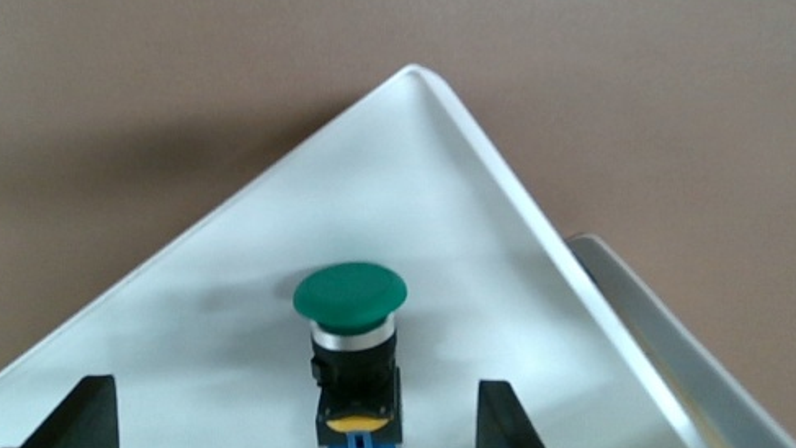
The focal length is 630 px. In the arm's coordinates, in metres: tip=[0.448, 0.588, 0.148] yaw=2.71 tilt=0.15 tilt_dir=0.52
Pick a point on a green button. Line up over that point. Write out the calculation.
Green button: pixel (353, 363)
Going straight down, the gripper lands at: (323, 316)
Error right in the picture ≈ 0.010 m
Error up in the picture ≈ -0.016 m
Picture right, in the arm's axes = (cos(yaw), sin(yaw)) = (cos(2.71), sin(2.71)) = (-0.908, 0.418)
Picture up, in the arm's axes = (-sin(yaw), cos(yaw)) = (-0.418, -0.908)
Move = error right × picture right + error up × picture up = 0.010 × (-0.908, 0.418) + (-0.016) × (-0.418, -0.908) = (-0.002, 0.019) m
Goal = tip + move = (0.448, 0.588) + (-0.002, 0.019) = (0.446, 0.607) m
Distance to move = √((-0.002)² + 0.019²) = 0.019 m
Lined up before the move (within 0.02 m)? 0.019 < 0.02, so yes
